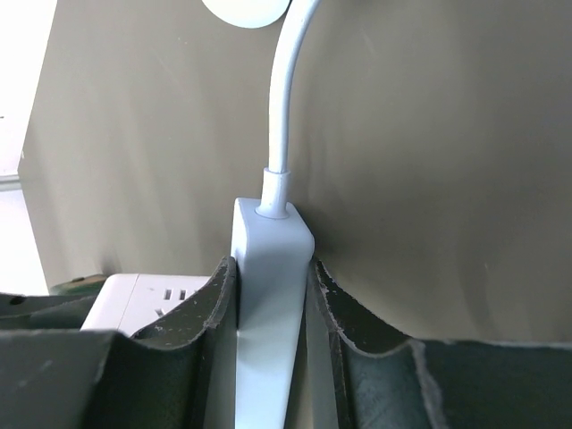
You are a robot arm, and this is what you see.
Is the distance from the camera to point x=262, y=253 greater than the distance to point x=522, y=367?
yes
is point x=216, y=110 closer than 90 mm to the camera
no
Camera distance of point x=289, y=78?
118 mm
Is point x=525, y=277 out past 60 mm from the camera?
yes
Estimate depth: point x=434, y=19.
106 mm
